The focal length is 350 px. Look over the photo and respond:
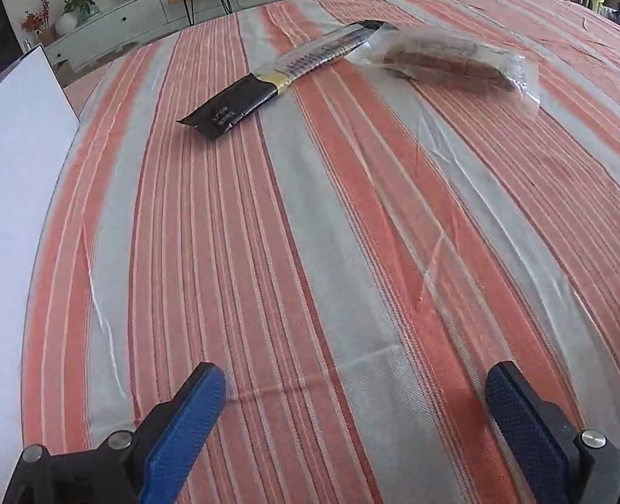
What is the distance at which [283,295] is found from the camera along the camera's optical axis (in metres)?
0.140

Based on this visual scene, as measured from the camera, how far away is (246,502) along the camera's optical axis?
0.313 ft

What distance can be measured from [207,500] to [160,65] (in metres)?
0.393

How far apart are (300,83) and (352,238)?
15.2 cm

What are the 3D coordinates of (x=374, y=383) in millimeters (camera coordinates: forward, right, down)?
(114, 22, 45)

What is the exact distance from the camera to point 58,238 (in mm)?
188

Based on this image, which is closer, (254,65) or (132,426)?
(132,426)

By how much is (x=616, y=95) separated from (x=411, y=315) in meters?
0.307

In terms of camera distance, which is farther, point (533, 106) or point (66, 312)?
point (533, 106)

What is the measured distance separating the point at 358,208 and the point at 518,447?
119 millimetres

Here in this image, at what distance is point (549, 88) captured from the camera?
0.212m

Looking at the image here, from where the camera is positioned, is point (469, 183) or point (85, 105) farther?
point (85, 105)

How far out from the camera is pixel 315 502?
93mm

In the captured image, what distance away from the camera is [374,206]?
6.27 inches

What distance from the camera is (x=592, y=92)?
0.208m

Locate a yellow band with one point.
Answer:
[272, 79]

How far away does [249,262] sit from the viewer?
15.1 cm

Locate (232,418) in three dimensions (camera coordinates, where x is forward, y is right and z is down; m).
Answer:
(0.114, -0.029, 0.059)
